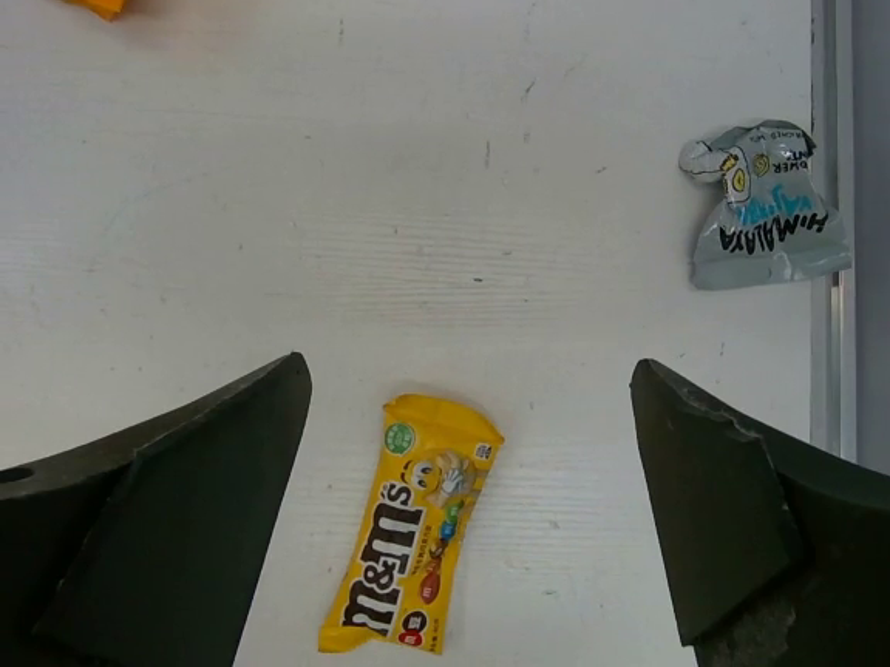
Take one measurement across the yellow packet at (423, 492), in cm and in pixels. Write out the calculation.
Real size ≈ 12.4 cm
Endpoints: (381, 639), (450, 402)
Size in the image = √((450 - 381)² + (639 - 402)²) = 247 px
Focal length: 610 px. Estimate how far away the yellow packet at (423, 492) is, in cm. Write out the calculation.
Distance = focal length · real size / size in the image = 610 · 12.4 / 247 = 30.6 cm
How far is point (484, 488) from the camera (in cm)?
32.6
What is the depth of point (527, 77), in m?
0.334
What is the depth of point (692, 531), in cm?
10.6
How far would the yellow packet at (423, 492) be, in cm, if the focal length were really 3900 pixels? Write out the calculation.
Distance = focal length · real size / size in the image = 3900 · 12.4 / 247 = 195.8 cm
